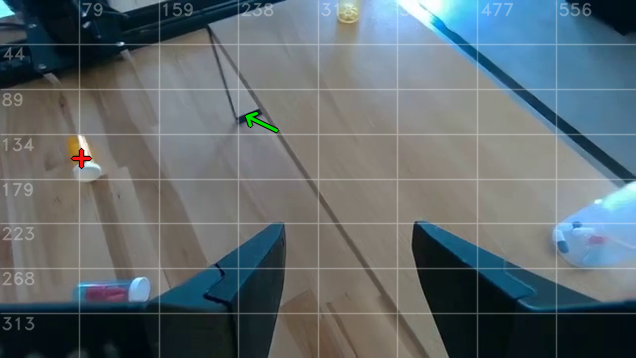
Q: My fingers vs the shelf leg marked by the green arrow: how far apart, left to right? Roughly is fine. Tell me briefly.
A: 118 millimetres left or so.
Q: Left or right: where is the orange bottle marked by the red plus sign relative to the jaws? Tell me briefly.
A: Left, I think.
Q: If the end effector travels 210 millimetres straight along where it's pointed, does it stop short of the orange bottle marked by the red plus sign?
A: Yes.
